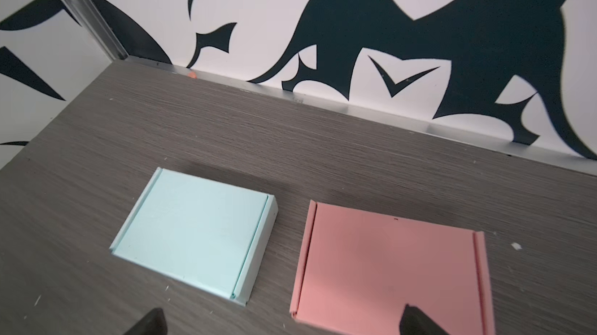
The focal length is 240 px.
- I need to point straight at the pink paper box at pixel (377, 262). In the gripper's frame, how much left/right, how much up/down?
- 84 mm to the right, 71 mm down
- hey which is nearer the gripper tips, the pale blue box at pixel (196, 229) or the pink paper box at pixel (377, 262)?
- the pink paper box
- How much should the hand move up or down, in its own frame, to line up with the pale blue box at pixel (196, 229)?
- 69 mm down
